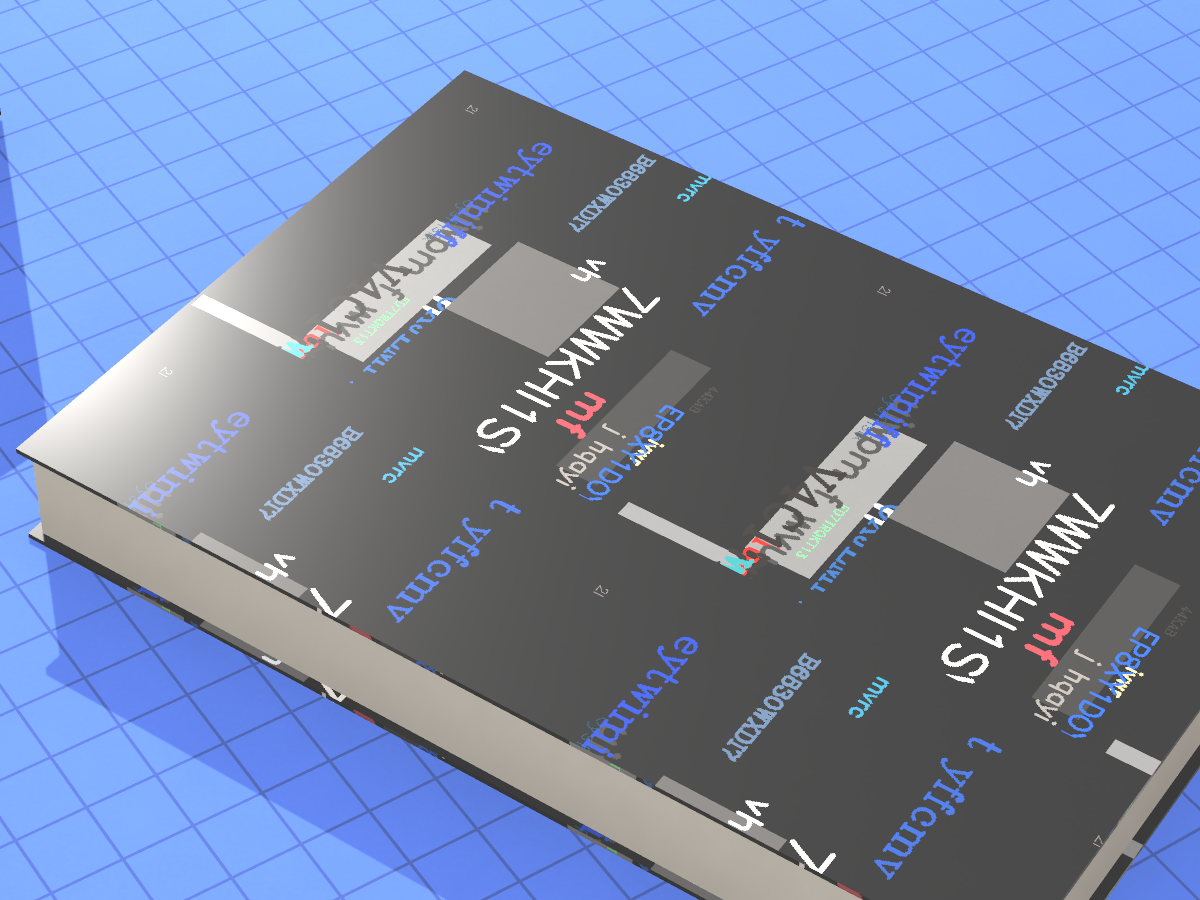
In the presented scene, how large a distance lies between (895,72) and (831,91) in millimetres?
15

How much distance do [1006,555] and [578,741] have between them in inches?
3.21

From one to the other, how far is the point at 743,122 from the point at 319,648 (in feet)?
0.561

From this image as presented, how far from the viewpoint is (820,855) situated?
18.76 inches

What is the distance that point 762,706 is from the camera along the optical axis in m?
0.498

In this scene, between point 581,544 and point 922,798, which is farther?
point 581,544

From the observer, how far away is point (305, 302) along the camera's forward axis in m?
0.564

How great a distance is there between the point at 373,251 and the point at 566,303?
0.037 m

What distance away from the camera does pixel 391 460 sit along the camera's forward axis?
1.758 ft

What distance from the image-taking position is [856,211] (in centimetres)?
61.9

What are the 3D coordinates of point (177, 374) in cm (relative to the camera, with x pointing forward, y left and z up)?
(55.0, 7.3, 1.3)

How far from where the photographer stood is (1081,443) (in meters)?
0.543

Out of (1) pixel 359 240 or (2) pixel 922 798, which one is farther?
(1) pixel 359 240

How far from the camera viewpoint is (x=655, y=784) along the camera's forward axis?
0.486 meters

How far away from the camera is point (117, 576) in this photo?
543 millimetres

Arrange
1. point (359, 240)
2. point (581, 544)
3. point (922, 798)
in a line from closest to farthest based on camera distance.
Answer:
point (922, 798) < point (581, 544) < point (359, 240)

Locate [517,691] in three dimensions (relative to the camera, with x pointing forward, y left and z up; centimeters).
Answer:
(49.9, 1.3, -3.8)

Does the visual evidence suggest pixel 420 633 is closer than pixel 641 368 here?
Yes

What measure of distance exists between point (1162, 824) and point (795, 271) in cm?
12.5

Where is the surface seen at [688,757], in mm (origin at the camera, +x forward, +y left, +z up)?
(490, -14, -47)

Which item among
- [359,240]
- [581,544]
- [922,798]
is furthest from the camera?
[359,240]

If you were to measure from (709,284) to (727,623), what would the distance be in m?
0.083

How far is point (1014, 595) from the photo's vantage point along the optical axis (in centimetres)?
51.6
